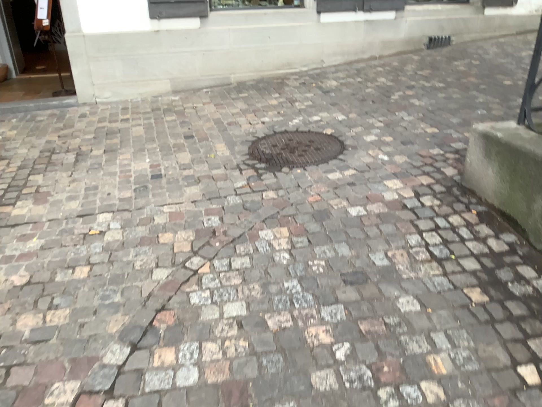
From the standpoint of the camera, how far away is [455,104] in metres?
4.04

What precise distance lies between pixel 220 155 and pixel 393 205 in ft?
4.51

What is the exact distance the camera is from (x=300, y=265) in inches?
86.1

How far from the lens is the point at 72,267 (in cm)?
222

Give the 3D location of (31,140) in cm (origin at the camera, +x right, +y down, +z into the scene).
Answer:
(-205, -56, 391)

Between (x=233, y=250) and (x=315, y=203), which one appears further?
(x=315, y=203)

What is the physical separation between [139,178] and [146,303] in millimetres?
1289

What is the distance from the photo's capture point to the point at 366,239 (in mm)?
2357

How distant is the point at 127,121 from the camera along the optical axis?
13.9ft

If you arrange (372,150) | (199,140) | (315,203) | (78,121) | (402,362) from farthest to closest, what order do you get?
(78,121) → (199,140) → (372,150) → (315,203) → (402,362)

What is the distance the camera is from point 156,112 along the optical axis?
175 inches

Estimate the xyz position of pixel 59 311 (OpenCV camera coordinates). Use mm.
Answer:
(-899, 468, 1947)

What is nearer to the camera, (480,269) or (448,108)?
(480,269)

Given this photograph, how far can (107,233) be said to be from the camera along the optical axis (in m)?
2.48

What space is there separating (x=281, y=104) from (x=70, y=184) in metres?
2.21

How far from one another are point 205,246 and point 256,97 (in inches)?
107

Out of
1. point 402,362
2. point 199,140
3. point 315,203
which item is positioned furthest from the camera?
point 199,140

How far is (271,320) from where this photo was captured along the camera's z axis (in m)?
1.88

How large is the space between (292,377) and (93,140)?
2.91 meters

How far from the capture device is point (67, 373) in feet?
5.41

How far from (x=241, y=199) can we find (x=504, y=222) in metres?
1.49

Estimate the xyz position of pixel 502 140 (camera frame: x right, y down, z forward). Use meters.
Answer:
(1.29, -0.35, 2.45)

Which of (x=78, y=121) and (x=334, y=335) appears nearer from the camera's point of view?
(x=334, y=335)
